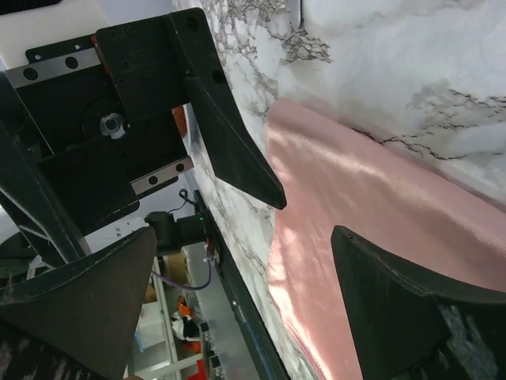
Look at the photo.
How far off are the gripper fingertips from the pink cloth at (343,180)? 8.8cm
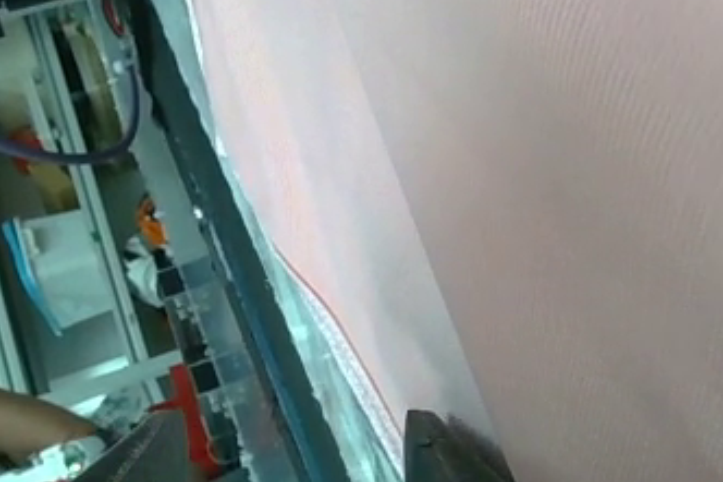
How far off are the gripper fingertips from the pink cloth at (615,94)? 9.2cm
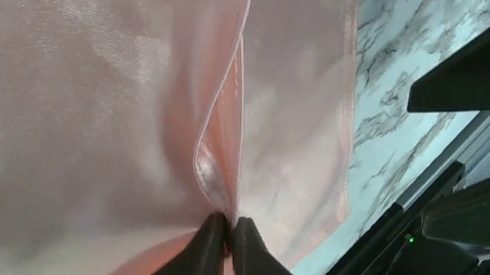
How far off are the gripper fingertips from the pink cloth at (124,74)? 6.2cm
